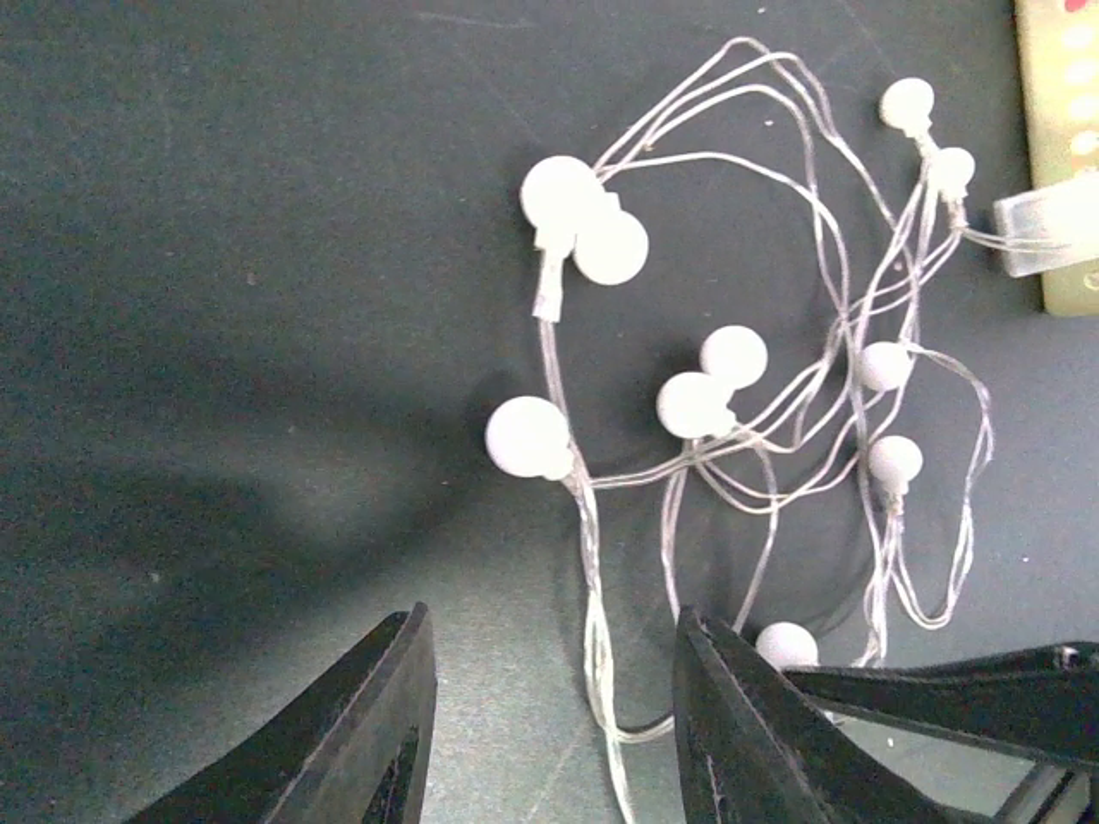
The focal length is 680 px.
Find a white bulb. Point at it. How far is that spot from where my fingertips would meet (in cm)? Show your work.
Where the fingertips would meet: pixel (556, 649), depth ≈ 9.6 cm
White bulb: pixel (734, 352), depth ≈ 16.1 cm
Forward = object depth - fingertip depth = 16.1 - 9.6 = 6.5 cm
Right of the fingertips ≈ 4.3 cm
Down from the fingertips ≈ -4.8 cm
Distance = √(forward² + right² + down²) = √(6.5² + 4.3² + (-4.8)²) = 9.2 cm
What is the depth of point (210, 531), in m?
0.103
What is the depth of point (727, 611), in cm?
17.5
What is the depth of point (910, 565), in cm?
23.5
